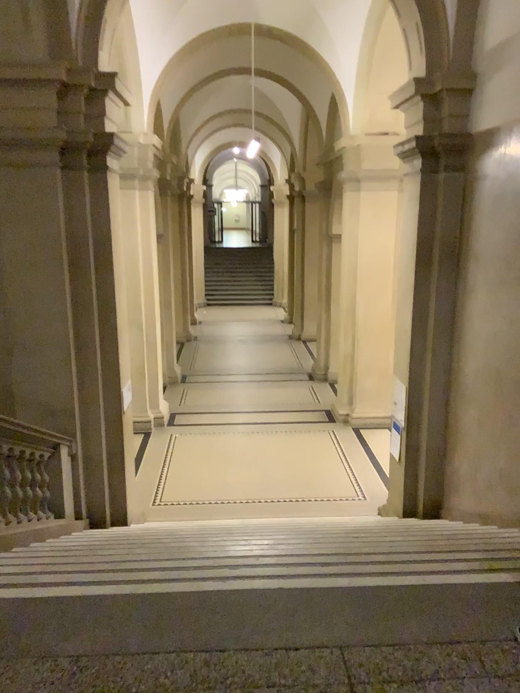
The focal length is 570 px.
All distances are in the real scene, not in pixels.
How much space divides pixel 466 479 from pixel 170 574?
3542 mm

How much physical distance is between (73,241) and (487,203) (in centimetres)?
350

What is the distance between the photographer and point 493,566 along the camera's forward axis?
2.32m

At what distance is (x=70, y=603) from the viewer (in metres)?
1.96

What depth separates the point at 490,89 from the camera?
453 centimetres

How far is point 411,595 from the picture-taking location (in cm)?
198

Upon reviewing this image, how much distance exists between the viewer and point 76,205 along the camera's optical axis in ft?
16.3

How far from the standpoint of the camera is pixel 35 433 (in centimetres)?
422

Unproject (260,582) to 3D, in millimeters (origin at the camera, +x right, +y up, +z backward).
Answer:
(4, -874, -2055)

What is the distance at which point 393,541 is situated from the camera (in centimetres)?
300

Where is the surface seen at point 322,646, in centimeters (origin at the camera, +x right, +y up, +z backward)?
(19, -94, -175)

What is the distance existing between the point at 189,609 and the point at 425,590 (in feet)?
2.68

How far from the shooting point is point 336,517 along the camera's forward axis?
16.4 ft

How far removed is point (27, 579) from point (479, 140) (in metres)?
4.54

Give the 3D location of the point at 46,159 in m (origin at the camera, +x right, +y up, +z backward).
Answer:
(-1.80, 1.52, -4.84)

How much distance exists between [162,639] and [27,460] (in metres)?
2.80

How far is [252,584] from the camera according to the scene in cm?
204
